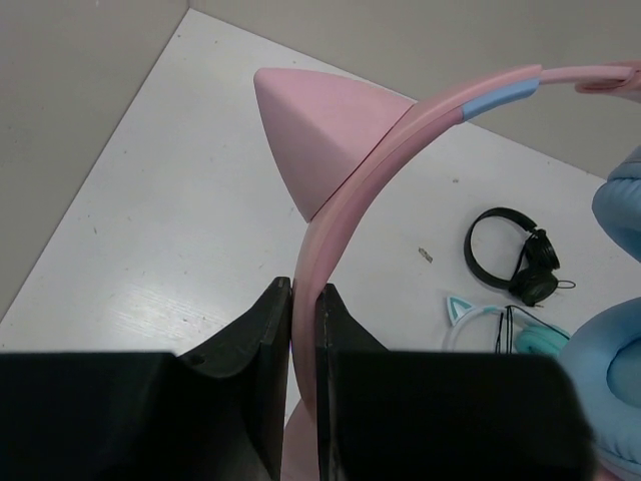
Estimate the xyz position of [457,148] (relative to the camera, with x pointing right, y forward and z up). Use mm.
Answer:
(263, 753, 183)

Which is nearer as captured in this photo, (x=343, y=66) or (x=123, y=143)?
(x=123, y=143)

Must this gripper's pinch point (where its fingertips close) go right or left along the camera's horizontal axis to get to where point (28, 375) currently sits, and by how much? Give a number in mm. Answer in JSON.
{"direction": "left", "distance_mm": 19}

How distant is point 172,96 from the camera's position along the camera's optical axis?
65.1 cm

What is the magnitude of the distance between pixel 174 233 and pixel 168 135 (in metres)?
0.168

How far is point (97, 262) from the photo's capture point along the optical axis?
1.788ft

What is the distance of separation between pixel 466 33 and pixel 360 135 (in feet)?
2.021

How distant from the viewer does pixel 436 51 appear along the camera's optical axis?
0.652 m

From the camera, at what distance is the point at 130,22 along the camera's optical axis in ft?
1.825

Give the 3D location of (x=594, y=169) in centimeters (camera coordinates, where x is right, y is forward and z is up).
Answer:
(56.4, 80.2, 15.3)

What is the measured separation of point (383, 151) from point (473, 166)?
70.9 cm

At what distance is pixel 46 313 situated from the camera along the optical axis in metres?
0.511

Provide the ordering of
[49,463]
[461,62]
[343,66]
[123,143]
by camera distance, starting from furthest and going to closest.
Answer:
[343,66]
[461,62]
[123,143]
[49,463]

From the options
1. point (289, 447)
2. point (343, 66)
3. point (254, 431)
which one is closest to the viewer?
point (254, 431)

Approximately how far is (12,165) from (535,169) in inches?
33.41

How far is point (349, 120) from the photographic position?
11.1 cm

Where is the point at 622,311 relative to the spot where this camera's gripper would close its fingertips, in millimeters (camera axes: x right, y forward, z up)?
(136, 18, -12)

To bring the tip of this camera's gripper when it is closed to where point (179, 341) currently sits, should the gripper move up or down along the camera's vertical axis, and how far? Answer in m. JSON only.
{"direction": "down", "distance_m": 0.116}

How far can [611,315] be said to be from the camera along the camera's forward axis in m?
0.169

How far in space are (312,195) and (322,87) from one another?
0.032 meters

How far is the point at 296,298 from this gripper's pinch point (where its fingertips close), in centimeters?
2.2

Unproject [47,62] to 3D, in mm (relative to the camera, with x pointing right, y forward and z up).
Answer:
(-299, 427, 199)

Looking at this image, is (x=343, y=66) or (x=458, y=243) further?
(x=343, y=66)

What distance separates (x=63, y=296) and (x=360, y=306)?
16.39 inches

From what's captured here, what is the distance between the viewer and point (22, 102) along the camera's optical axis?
0.410 m

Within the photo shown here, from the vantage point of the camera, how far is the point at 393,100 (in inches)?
4.45

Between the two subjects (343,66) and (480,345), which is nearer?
(480,345)
